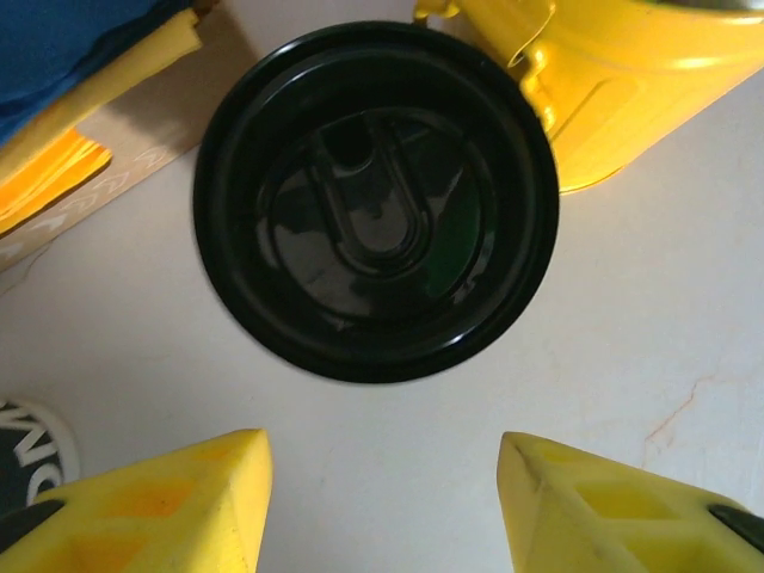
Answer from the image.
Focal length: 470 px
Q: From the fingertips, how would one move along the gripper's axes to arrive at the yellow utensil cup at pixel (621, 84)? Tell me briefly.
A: Approximately 0.048 m right, 0.067 m up and 0.035 m forward.
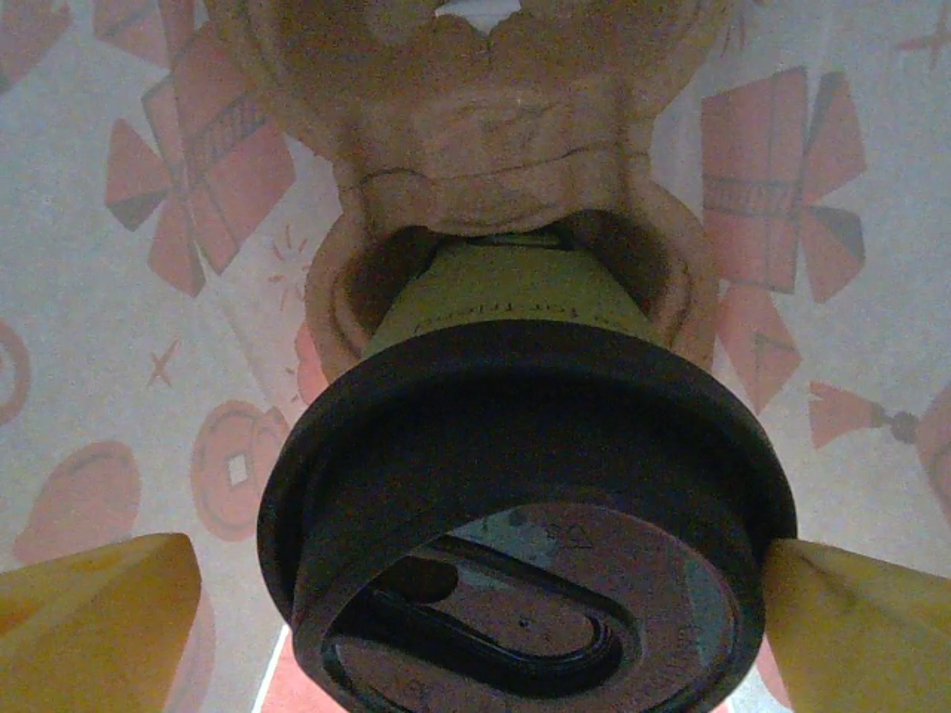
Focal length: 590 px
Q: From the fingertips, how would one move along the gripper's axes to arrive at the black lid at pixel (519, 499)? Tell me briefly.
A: Approximately 0.005 m right, 0.021 m up and 0.009 m back.
